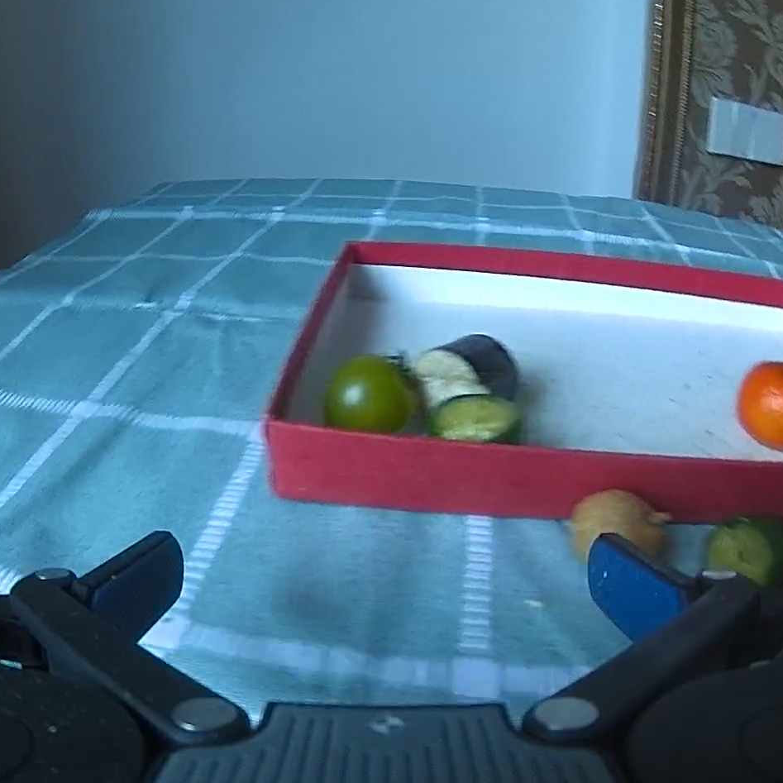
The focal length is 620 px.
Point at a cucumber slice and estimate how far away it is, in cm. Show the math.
Location: (470, 417)
Opposite edges: (428, 416), (519, 419)
Size in pixels = sqrt((519 - 428)^2 + (419 - 416)^2) = 91 px
True size: about 3.1 cm
Depth = focal length * true size / size in pixels = 620 * 3.1 / 91 = 21.1 cm
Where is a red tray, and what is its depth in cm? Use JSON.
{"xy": [645, 354], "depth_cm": 30.8}
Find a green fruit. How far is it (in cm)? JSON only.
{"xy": [769, 551], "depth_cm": 15.6}
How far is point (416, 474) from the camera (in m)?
0.20
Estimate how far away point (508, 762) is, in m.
0.05
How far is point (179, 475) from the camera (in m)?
0.22
